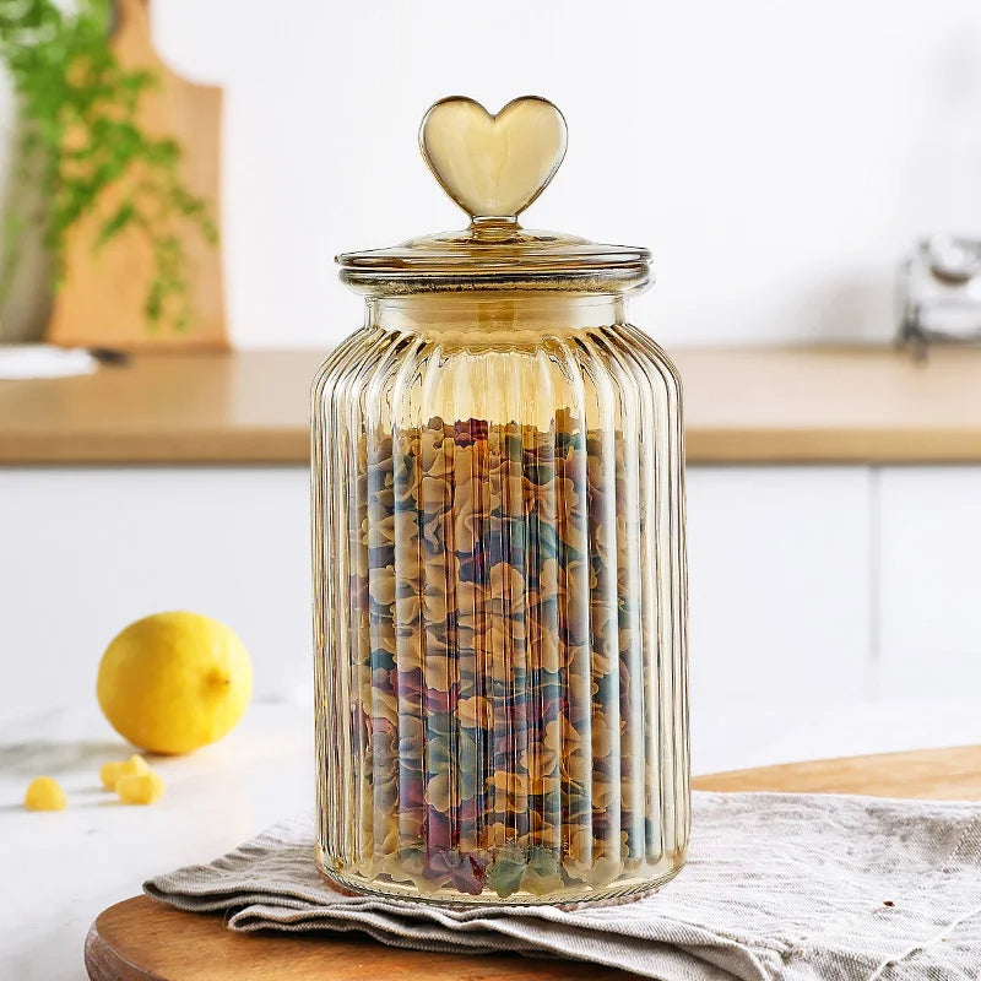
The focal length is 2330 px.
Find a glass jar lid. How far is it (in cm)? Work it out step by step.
Location: (494, 209)
Edges: (340, 255), (649, 253)
Span in the image = sqrt((649 - 340)**2 + (255 - 253)**2) = 309 px
Physical span ~ 9.3 cm
Depth = focal length * physical span / span in the image = 2330 * 9.3 / 309 = 70.1 cm
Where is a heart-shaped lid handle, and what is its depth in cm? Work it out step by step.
Location: (493, 153)
Edges: (422, 153), (564, 153)
Span in the image = 564 - 422 = 142 px
Physical span ~ 4.3 cm
Depth = focal length * physical span / span in the image = 2330 * 4.3 / 142 = 70.6 cm
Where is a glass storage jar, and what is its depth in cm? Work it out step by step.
Location: (497, 552)
Edges: (491, 117), (503, 901)
Span in the image = sqrt((503 - 491)**2 + (901 - 117)**2) = 784 px
Physical span ~ 23.1 cm
Depth = focal length * physical span / span in the image = 2330 * 23.1 / 784 = 68.7 cm
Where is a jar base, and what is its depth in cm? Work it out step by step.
Location: (515, 899)
Edges: (331, 888), (677, 873)
Span in the image = sqrt((677 - 331)**2 + (888 - 873)**2) = 346 px
Physical span ~ 10.3 cm
Depth = focal length * physical span / span in the image = 2330 * 10.3 / 346 = 69.4 cm
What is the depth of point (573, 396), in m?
0.686
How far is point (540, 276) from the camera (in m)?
0.676
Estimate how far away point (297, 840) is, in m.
0.752
